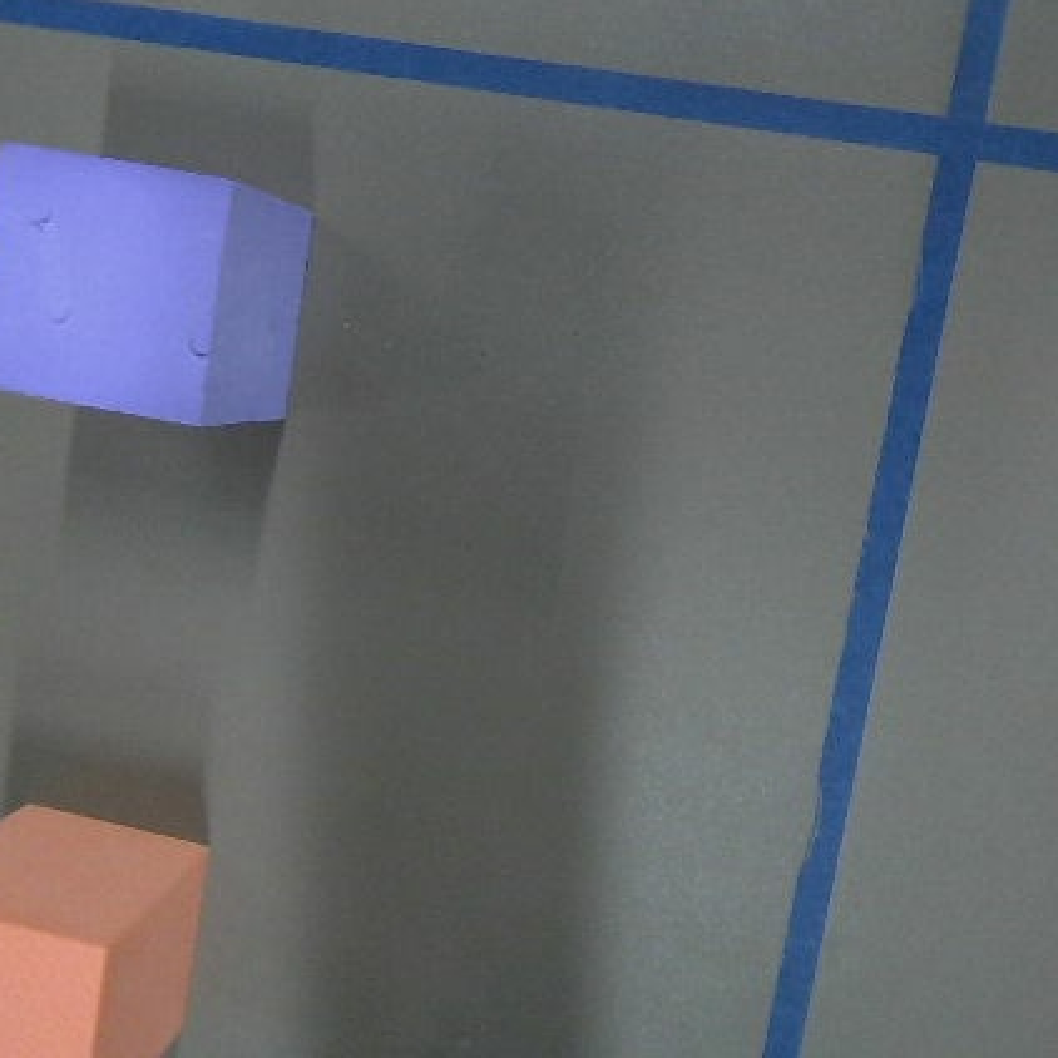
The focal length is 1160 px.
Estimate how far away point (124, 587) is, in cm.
34.9
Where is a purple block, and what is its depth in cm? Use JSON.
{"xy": [136, 287], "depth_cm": 27.9}
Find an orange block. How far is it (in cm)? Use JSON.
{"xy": [43, 943], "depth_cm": 29.4}
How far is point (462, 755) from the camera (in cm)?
33.9
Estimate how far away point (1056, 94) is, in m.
0.305
